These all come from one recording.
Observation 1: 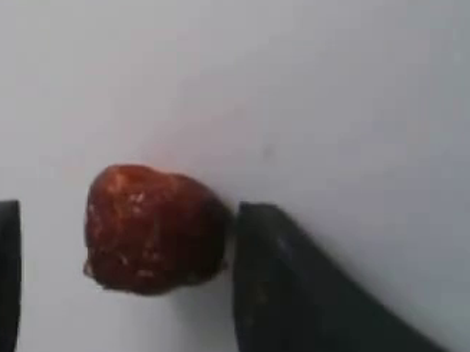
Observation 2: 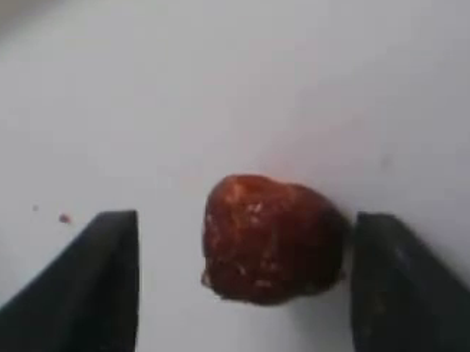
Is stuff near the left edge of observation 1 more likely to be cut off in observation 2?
no
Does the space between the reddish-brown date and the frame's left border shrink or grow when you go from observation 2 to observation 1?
shrink
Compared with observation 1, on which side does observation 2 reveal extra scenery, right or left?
left
